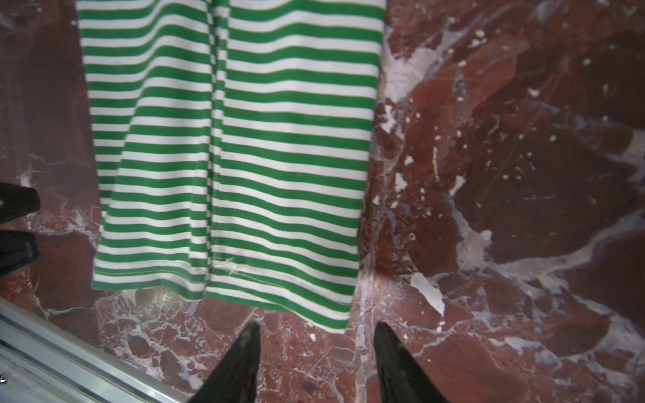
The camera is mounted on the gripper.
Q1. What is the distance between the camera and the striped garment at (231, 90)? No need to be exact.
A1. around 13 centimetres

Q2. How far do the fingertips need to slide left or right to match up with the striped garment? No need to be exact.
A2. 5 centimetres left

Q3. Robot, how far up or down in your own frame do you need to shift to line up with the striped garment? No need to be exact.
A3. 8 centimetres up

